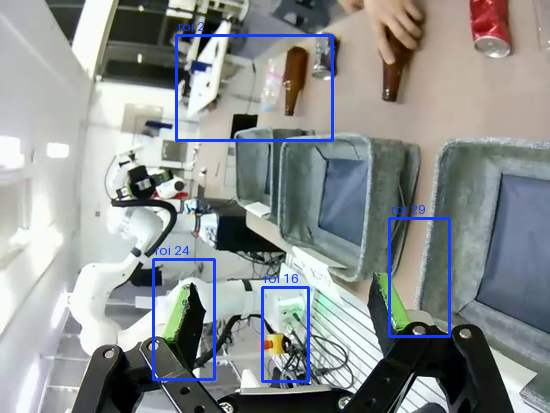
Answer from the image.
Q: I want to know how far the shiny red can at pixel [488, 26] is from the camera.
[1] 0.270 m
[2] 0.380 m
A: 1
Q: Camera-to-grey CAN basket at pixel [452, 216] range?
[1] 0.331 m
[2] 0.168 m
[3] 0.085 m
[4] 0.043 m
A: 1
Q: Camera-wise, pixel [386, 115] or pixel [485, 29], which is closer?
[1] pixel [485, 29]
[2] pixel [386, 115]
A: 1
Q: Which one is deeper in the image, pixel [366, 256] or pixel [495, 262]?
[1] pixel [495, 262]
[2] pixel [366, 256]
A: 2
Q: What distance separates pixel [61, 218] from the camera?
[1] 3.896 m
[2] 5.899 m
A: 1
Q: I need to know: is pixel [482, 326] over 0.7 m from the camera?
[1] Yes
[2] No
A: 2
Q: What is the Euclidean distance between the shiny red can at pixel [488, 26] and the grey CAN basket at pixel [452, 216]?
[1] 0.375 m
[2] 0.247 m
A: 2
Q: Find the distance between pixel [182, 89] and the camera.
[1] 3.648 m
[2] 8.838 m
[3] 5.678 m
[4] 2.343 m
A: 3
